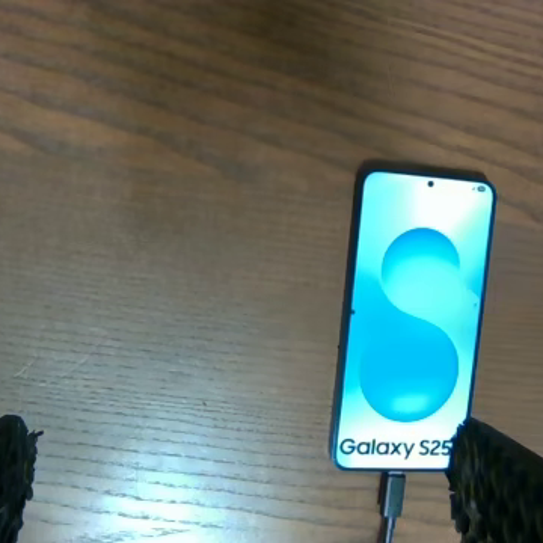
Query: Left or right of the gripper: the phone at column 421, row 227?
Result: Right!
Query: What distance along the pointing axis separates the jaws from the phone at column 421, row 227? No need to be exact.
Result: 17 centimetres ahead.
